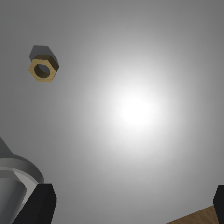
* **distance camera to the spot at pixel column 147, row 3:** 20.8 cm
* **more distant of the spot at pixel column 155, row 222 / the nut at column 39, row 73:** the spot at pixel column 155, row 222
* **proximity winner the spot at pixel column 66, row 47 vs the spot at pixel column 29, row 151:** the spot at pixel column 66, row 47
